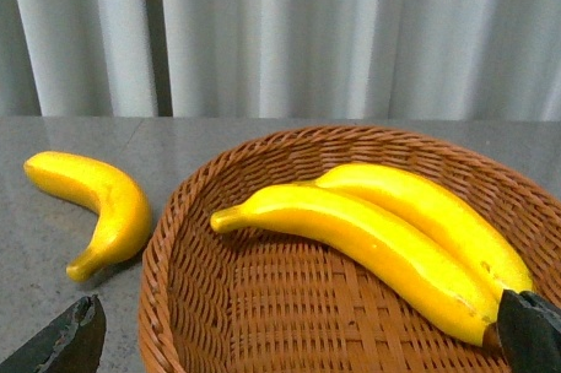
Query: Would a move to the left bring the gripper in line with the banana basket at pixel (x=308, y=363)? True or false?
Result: false
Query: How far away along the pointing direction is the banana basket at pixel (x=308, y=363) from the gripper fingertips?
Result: 4.6 inches
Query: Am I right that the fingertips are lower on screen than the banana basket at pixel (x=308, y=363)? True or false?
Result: false
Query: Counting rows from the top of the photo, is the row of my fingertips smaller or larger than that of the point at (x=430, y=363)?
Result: smaller
